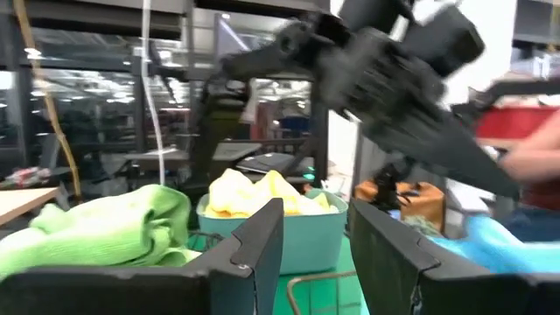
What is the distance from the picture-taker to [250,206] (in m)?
0.502

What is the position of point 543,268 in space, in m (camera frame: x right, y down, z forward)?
(0.192, 0.080, 0.206)

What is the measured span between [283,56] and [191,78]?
1.090m

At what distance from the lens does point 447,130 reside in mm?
188

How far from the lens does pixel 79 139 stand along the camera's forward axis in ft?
9.732

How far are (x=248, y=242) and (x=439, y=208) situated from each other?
5.326ft

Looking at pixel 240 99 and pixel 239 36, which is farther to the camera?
pixel 239 36

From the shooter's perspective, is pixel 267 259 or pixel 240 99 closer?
pixel 267 259

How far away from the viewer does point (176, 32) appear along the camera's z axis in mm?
2677

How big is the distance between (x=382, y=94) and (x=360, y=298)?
37.8 centimetres

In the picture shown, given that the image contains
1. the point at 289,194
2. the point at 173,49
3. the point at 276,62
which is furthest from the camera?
the point at 173,49

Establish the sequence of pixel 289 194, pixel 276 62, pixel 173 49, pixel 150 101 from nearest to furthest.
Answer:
1. pixel 276 62
2. pixel 289 194
3. pixel 150 101
4. pixel 173 49

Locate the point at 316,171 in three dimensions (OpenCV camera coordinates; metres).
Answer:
(0.095, 0.033, 0.797)

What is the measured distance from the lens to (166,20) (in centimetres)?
263.0

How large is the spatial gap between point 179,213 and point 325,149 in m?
0.490

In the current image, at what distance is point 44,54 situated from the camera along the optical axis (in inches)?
111.33

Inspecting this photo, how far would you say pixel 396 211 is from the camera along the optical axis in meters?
0.926

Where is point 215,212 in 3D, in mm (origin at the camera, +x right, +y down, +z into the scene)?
(-121, 95, 513)

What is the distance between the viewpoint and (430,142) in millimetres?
194

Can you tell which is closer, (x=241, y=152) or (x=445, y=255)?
(x=445, y=255)

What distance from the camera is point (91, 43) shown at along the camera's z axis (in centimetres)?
295.5

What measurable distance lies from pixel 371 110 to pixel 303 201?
0.370 m

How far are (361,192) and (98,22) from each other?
261.1cm
